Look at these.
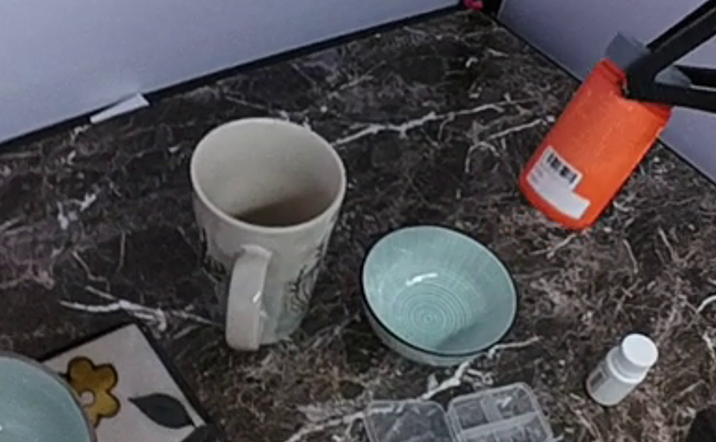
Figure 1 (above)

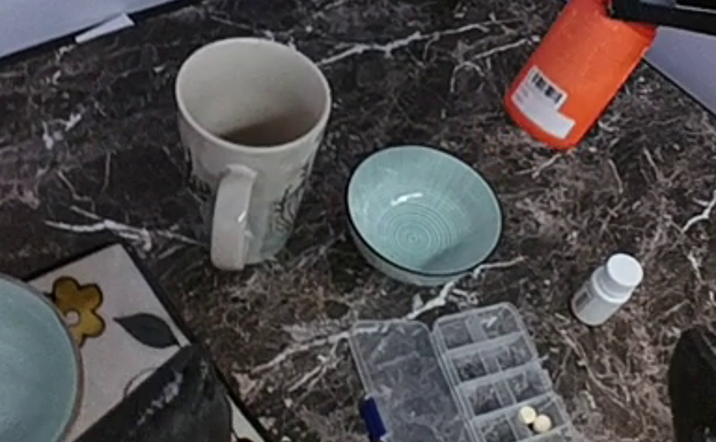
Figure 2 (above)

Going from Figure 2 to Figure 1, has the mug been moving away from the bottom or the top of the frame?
the top
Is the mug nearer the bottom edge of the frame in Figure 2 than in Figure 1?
no
